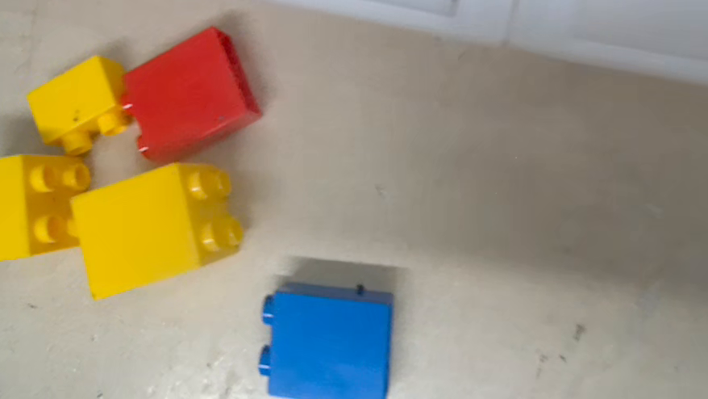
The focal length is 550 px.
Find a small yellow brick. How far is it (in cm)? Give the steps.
Position in the image: (80, 104)
Opposite edges: (39, 134), (124, 85)
Apparent size = √((124 − 39)² + (134 − 85)²) = 98 px
Real size ≈ 3.5 cm
Depth = focal length × real size ÷ apparent size = 550 × 3.5 ÷ 98 = 19.6 cm
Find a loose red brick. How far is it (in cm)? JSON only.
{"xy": [192, 95], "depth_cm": 18.7}
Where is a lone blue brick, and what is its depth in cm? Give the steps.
Position in the image: (328, 347)
Opposite edges: (268, 343), (390, 352)
Apparent size = √((390 − 268)² + (352 − 343)²) = 122 px
Real size ≈ 3.9 cm
Depth = focal length × real size ÷ apparent size = 550 × 3.9 ÷ 122 = 17.6 cm
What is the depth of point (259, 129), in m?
0.199
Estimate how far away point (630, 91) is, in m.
0.177
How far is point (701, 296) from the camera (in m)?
0.170
